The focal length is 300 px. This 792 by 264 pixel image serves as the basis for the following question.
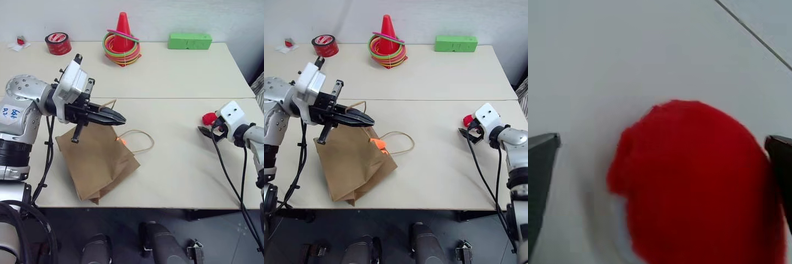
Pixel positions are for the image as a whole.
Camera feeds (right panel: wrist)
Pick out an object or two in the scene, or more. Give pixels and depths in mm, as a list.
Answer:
- red plush toy (702, 206): 77 mm

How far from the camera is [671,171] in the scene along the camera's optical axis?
79 millimetres

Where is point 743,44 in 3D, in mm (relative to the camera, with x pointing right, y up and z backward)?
(50, 53, -183)

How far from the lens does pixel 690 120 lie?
93mm

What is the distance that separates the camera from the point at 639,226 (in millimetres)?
81

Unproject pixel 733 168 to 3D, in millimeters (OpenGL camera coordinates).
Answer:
(20, -10, -84)

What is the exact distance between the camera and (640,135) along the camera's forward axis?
92 millimetres

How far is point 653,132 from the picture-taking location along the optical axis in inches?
3.59

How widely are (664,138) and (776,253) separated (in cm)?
4.6

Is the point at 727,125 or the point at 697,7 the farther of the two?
the point at 697,7

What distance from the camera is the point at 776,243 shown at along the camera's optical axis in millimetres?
89

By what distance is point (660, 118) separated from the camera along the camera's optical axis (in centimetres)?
9.5

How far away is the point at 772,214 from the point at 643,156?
0.139 ft

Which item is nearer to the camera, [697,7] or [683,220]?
[683,220]

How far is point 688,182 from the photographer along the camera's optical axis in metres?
0.08

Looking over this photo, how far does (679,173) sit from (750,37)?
0.14m

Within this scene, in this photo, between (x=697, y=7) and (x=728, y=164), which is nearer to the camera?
(x=728, y=164)
